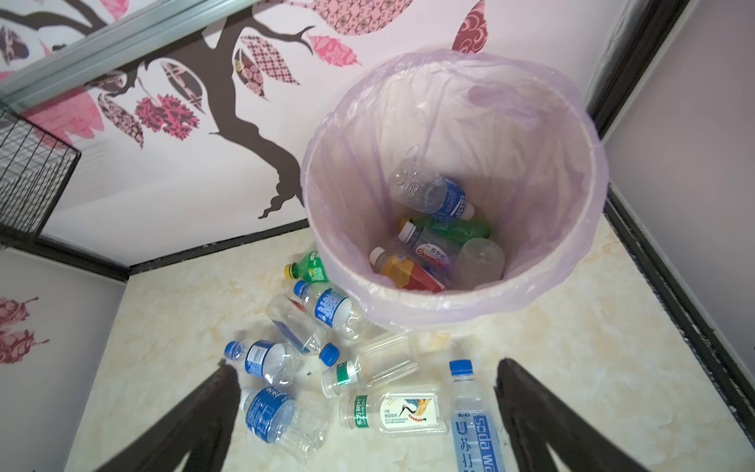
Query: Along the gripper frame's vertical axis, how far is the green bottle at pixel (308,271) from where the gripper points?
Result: 8.7 in down
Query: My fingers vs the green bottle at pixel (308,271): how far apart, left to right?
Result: 4.3 in left
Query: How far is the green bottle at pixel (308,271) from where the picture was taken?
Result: about 20.3 in
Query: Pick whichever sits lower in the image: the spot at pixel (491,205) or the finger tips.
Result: the finger tips
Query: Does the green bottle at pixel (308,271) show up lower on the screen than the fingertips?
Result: no
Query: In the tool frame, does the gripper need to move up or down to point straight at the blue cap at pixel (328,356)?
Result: down
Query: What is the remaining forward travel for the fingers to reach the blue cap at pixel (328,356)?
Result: about 9.6 in
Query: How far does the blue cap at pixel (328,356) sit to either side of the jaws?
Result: 2.4 in left
